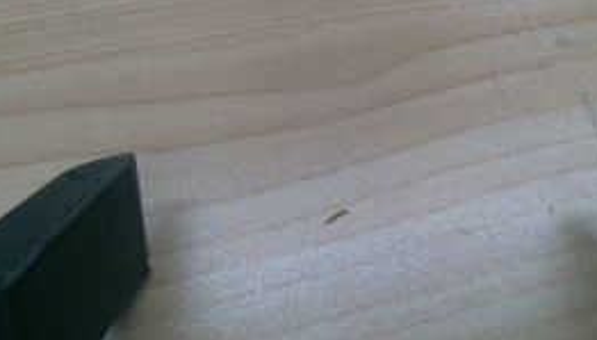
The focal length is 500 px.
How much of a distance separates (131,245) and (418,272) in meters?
0.05

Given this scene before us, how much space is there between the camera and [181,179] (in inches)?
4.27

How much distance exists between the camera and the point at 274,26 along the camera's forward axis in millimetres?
123

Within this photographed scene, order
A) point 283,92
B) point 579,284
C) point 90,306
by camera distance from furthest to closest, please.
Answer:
point 283,92 → point 579,284 → point 90,306

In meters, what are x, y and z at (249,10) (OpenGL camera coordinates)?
(-0.012, 0.041, -0.126)

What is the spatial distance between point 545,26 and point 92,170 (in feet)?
0.35

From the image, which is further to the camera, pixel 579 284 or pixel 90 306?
pixel 579 284

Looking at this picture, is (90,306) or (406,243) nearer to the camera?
(90,306)

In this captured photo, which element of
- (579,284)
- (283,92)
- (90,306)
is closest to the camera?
(90,306)

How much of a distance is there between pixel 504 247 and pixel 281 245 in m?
0.04

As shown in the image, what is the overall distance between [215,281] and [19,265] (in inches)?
1.73

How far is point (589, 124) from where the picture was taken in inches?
4.20

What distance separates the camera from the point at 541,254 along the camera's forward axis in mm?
96

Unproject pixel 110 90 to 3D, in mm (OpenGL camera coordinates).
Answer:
(-44, 19, -119)

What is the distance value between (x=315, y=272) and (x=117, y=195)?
0.132 feet

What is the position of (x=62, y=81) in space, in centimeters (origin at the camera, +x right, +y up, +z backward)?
(-5.6, 2.1, -12.1)

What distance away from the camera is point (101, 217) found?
7.5 centimetres

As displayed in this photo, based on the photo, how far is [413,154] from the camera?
0.11 meters

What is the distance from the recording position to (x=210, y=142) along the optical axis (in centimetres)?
11.1

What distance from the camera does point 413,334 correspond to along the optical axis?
0.303ft

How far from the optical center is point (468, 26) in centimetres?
12.0
